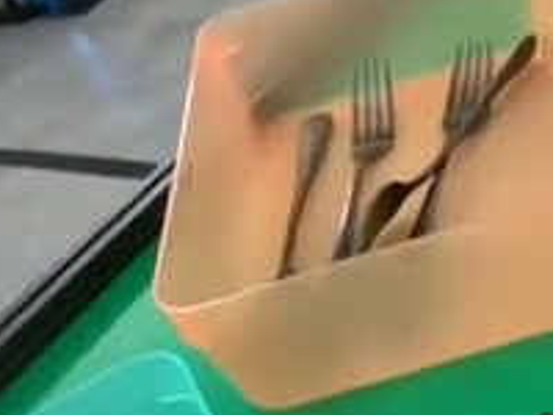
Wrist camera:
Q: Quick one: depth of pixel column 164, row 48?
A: 295 centimeters.
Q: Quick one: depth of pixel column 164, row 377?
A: 31 centimeters.
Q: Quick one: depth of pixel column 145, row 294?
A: 47 centimeters.
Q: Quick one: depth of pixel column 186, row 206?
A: 38 centimeters.
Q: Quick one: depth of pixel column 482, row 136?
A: 45 centimeters.
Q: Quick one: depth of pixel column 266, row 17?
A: 51 centimeters.
